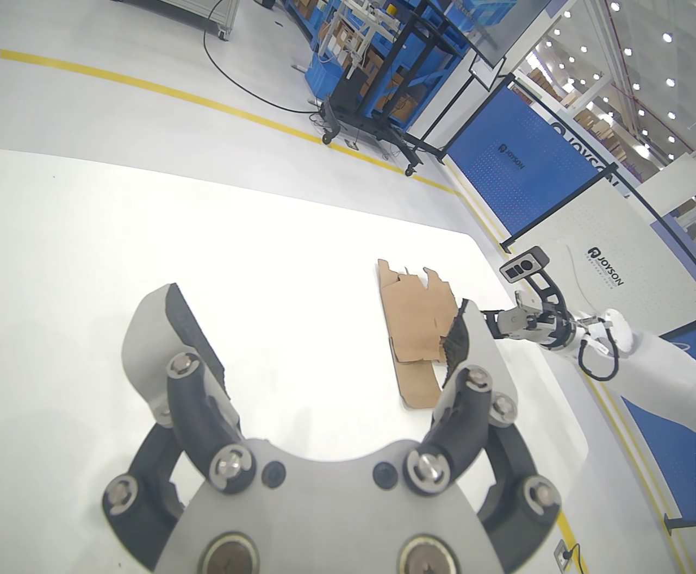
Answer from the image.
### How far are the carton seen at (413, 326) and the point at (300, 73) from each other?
323.6 cm.

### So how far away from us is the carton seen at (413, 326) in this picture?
38.7 cm.

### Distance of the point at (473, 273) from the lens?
63.5 cm.

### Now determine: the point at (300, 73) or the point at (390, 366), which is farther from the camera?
The point at (300, 73).

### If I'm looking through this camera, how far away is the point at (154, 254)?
25.4 cm.

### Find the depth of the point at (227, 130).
150.4 cm.

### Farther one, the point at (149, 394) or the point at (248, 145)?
The point at (248, 145).

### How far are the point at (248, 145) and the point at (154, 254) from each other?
156.2 cm.

